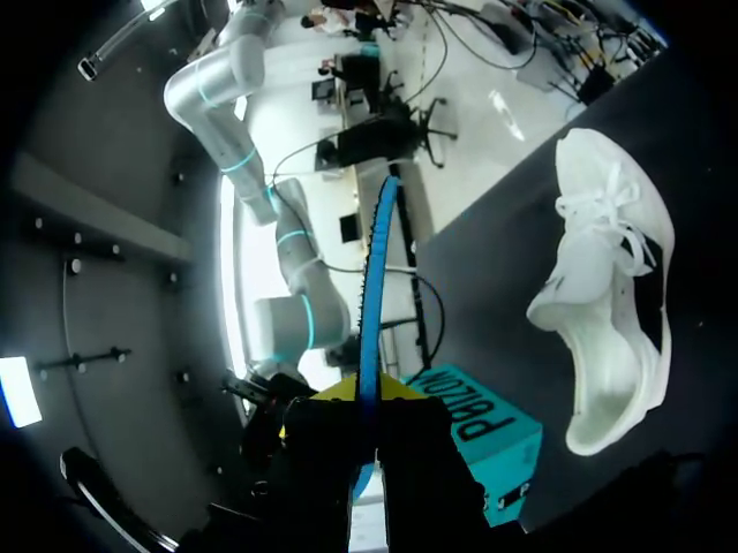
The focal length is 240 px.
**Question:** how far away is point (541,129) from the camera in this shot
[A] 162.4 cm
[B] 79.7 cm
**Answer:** [B]

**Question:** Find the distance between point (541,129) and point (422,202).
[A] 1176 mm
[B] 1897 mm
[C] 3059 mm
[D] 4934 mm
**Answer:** [B]

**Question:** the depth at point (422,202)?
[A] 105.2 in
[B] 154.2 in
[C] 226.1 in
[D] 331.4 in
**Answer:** [A]

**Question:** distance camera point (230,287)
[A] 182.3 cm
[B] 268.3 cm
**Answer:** [B]

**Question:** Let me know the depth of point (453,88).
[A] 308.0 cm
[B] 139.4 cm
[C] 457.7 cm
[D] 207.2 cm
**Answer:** [B]

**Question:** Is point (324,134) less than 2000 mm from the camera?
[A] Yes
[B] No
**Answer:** [B]

